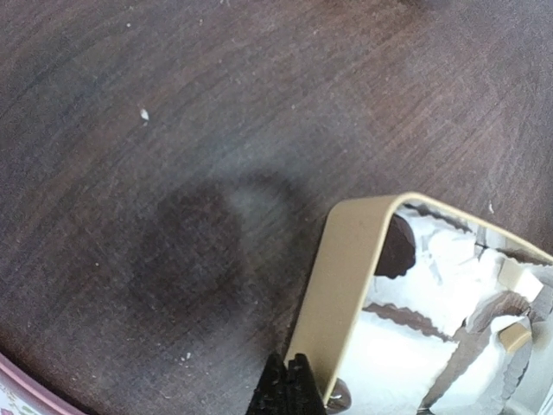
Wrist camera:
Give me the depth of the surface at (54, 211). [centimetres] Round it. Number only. 11
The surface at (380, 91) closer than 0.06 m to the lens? No
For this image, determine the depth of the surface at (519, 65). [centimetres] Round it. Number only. 17
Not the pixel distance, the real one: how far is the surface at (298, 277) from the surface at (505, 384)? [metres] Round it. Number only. 0.20
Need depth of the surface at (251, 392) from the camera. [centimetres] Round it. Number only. 13
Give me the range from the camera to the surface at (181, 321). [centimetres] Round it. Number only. 12
